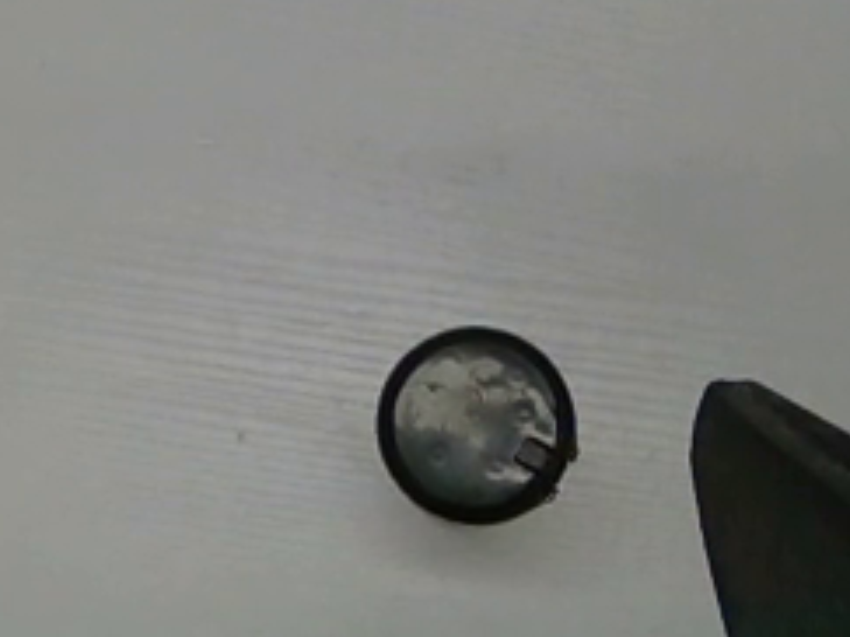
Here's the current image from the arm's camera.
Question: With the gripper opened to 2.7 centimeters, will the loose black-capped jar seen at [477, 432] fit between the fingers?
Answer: no

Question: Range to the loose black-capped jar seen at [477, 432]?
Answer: Close to 27.6 centimeters.

